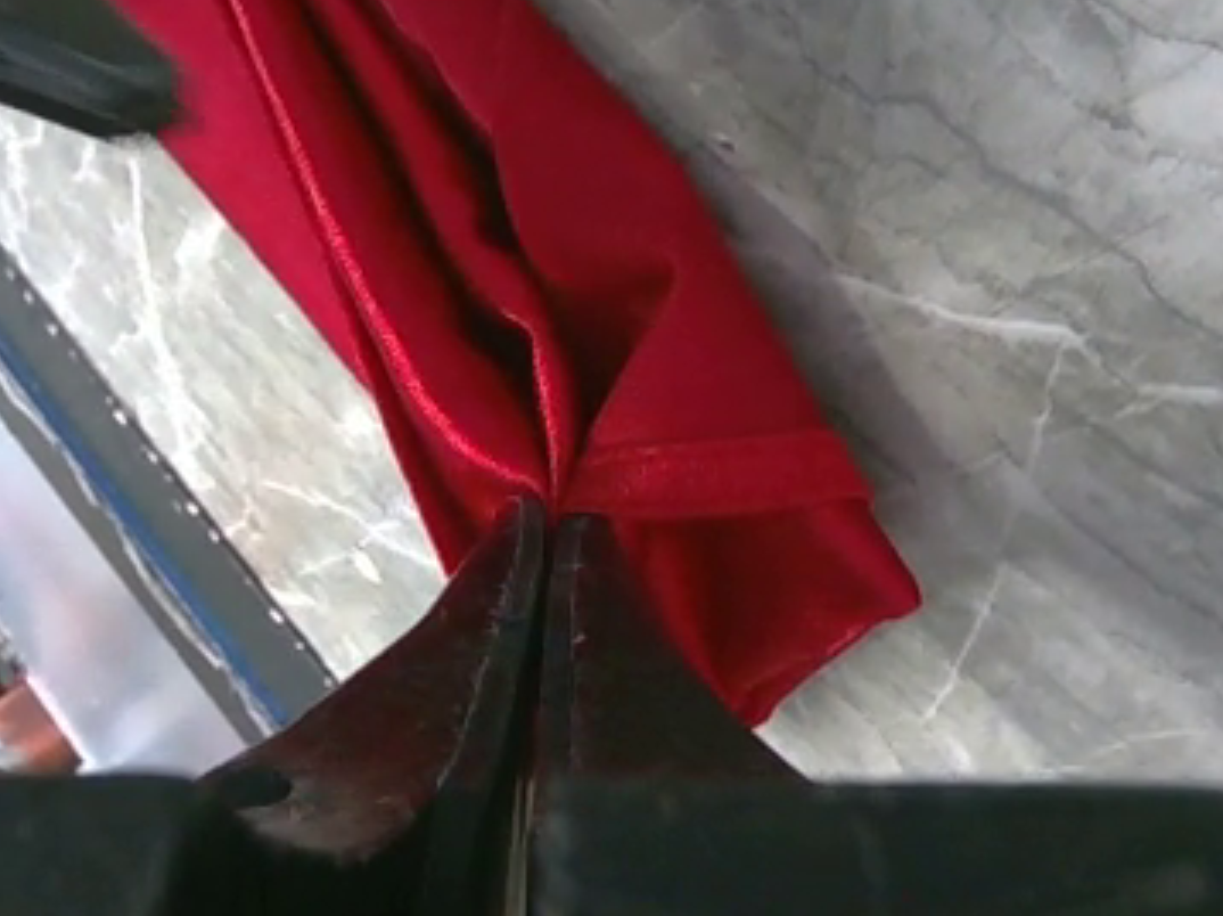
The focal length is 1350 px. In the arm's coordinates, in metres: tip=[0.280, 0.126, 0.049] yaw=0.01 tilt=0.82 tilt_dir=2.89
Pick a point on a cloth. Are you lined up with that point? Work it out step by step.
Cloth: at (473, 213)
Going straight down, the gripper lands at: (626, 492)
Offset right in the picture ≈ -0.038 m
Offset up in the picture ≈ 0.015 m
Picture right, in the arm's axes = (cos(yaw), sin(yaw)) = (cos(0.01), sin(0.01)) = (1.000, 0.010)
Picture up, in the arm's axes = (-sin(yaw), cos(yaw)) = (-0.010, 1.000)
Move = offset right × picture right + offset up × picture up = -0.038 × (1.000, 0.010) + 0.015 × (-0.010, 1.000) = (-0.038, 0.015) m
Goal = tip + move = (0.280, 0.126) + (-0.038, 0.015) = (0.242, 0.141) m
Distance to move = √((-0.038)² + 0.015²) = 0.041 m
Lined up (within 0.02 m)? 0.041 ≥ 0.02, so no
